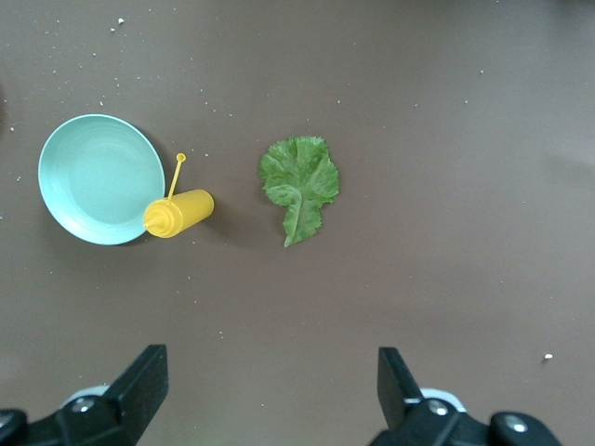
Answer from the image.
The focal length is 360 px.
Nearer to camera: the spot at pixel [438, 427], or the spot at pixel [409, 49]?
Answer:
the spot at pixel [438, 427]
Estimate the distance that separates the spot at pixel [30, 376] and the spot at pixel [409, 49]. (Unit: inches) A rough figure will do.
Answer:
33 inches
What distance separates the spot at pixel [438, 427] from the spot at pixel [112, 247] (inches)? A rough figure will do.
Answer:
24 inches
